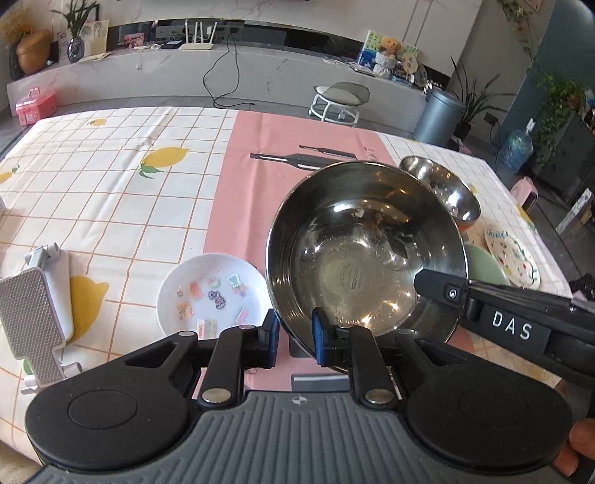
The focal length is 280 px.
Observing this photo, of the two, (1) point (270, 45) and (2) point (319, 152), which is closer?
(2) point (319, 152)

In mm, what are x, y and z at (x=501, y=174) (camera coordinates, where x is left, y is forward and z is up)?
(-1694, 1817, 623)

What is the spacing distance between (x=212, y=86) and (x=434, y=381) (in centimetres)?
175.4

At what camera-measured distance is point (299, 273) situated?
177 mm

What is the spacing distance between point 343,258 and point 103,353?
0.215m

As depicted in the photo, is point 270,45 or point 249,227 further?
point 270,45

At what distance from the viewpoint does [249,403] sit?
5.7 centimetres

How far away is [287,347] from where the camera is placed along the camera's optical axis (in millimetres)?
228

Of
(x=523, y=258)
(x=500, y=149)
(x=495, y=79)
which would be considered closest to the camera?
(x=523, y=258)

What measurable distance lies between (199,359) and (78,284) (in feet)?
0.734

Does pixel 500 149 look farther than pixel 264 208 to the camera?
Yes

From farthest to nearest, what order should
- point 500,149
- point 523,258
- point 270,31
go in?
point 500,149, point 270,31, point 523,258

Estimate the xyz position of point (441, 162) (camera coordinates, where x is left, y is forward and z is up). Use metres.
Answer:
(-0.322, 0.550, 0.194)

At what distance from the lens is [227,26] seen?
1.286m

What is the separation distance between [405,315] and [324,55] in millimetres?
1886

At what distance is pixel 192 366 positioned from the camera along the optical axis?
82mm

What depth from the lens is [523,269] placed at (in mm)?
371

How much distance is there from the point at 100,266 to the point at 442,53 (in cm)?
224.1

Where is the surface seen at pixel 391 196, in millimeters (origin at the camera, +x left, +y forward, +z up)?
(-64, 184, 36)

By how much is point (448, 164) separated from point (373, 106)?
1244mm

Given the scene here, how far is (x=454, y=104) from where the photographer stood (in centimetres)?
133.7

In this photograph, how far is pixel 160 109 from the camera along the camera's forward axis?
17.96 inches

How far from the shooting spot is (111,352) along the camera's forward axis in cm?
18.5
